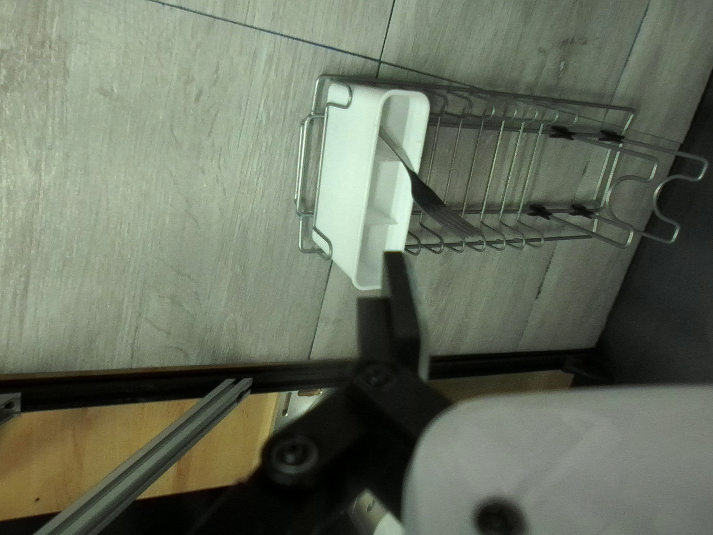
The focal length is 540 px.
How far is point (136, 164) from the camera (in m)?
0.422
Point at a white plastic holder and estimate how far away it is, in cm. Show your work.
Position in the image: (365, 195)
Edges: (359, 288), (380, 88)
Size in pixels = √((380 − 359)² + (288 − 88)²) = 201 px
Real size ≈ 15.2 cm
Depth = focal length × real size / size in pixels = 540 × 15.2 / 201 = 40.8 cm
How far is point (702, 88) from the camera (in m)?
0.673
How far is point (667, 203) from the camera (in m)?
0.739
